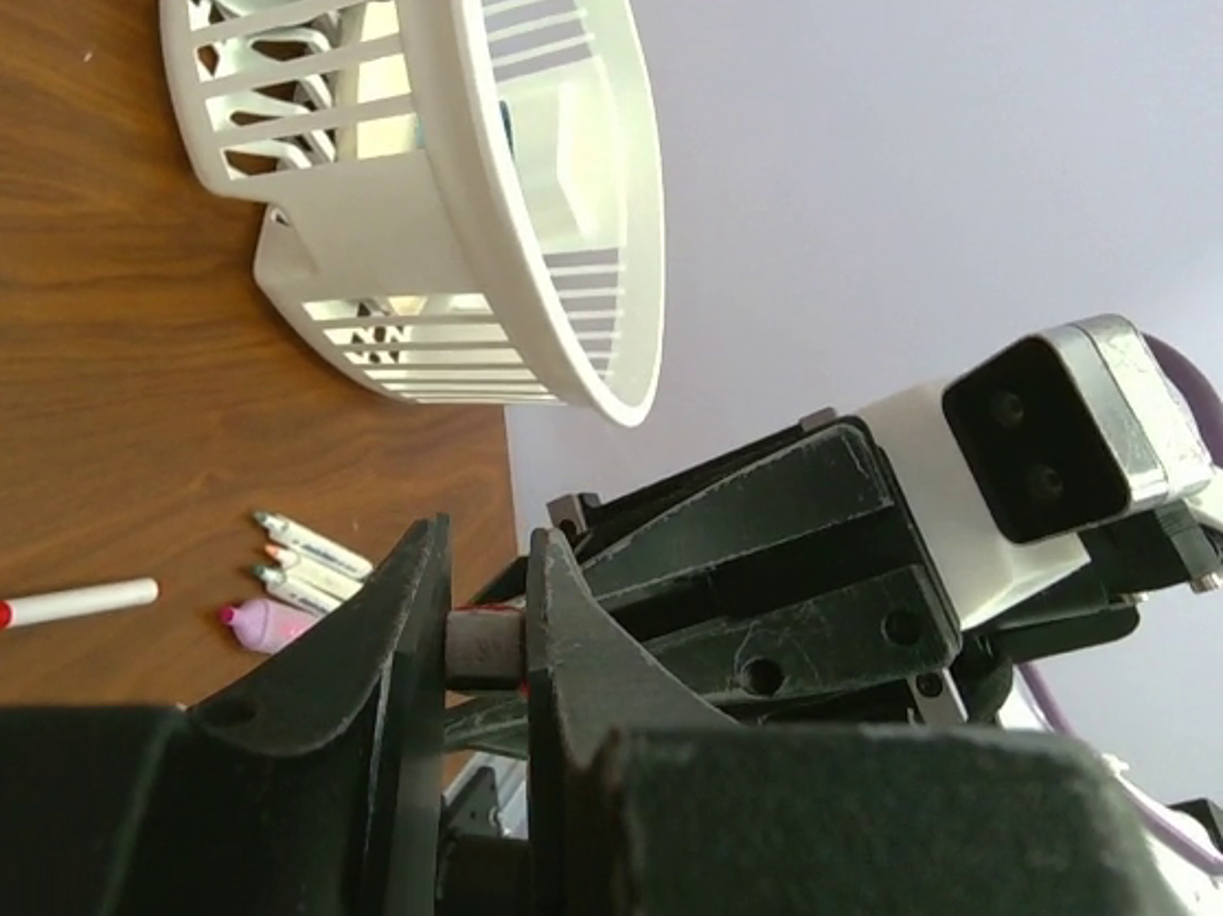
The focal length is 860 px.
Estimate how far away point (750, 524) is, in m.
0.193
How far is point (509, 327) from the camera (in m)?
0.392
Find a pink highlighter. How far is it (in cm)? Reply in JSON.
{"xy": [266, 625], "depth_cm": 39.8}
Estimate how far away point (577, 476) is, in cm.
82.4
